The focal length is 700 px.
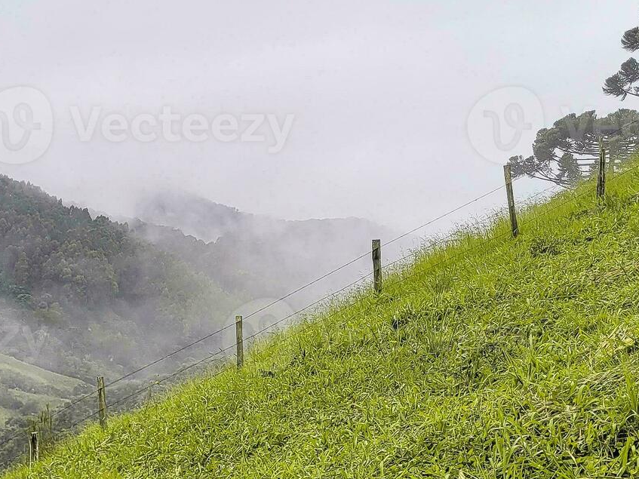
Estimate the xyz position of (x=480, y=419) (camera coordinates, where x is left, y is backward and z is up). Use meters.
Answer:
(-1.46, -6.77, -1.69)

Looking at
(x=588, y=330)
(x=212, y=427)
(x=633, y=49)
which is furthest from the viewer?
(x=633, y=49)

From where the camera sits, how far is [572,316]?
29.9 feet

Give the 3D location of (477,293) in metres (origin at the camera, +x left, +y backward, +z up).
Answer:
(-2.56, -12.30, -0.95)

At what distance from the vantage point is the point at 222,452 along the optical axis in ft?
30.9

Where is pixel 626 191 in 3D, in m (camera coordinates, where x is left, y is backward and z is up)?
(-5.79, -14.71, 0.88)

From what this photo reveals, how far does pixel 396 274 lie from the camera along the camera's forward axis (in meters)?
16.9

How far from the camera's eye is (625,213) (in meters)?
13.4

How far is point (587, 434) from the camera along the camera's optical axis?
5.76m

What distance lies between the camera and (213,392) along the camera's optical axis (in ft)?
43.7

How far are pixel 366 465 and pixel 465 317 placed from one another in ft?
16.3

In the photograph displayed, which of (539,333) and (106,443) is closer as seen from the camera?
(539,333)

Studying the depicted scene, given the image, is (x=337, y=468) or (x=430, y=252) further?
(x=430, y=252)

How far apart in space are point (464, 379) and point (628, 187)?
803cm

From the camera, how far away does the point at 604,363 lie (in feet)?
23.1

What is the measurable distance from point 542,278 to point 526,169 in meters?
34.3

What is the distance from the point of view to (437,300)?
12811 mm

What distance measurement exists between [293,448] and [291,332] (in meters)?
8.62

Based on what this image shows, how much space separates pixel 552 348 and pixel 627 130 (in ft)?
109

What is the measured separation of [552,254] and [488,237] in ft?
11.1

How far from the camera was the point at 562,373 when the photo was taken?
7.16 metres

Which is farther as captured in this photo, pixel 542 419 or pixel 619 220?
pixel 619 220

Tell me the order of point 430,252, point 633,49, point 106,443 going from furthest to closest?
point 633,49, point 430,252, point 106,443
